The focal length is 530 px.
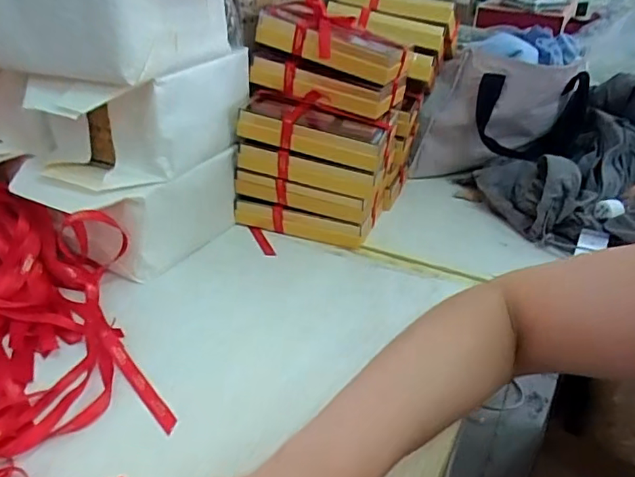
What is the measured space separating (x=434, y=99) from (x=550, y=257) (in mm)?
293

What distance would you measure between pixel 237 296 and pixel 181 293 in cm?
5.9

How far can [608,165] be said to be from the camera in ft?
2.20

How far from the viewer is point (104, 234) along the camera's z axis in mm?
556

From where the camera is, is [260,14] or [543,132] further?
[543,132]

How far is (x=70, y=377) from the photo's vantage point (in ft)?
1.50

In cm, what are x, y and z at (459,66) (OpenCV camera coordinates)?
(20.7, -25.1, 75.9)

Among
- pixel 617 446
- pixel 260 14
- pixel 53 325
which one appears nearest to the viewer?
pixel 53 325

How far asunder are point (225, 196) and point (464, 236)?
0.31m

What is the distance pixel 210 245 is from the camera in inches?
25.01

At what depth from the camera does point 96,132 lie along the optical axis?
55.4cm

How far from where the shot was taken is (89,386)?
443mm

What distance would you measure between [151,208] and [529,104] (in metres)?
0.52

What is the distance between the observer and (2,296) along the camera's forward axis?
1.710 feet

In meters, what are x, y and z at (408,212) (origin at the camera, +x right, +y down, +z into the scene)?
(0.124, -0.036, 0.713)

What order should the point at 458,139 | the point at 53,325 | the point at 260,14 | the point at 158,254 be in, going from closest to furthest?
the point at 53,325 → the point at 158,254 → the point at 260,14 → the point at 458,139

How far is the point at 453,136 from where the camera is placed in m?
0.76

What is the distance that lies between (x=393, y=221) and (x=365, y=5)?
30.2 cm

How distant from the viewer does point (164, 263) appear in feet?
1.92

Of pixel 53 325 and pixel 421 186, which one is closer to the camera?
pixel 53 325

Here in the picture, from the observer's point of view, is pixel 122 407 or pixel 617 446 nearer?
pixel 122 407

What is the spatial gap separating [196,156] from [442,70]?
41.9 centimetres

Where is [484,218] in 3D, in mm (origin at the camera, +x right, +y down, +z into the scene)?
(221, -27, 696)
